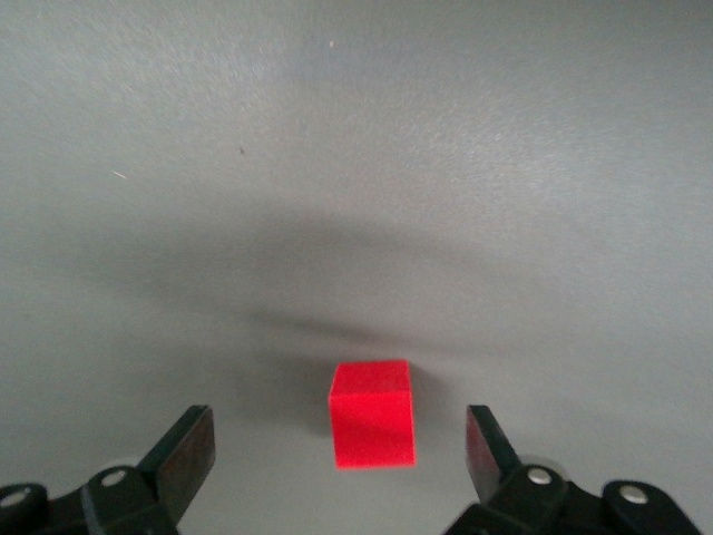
The red cube at x=373, y=414 is approximately 3.5 cm in width.
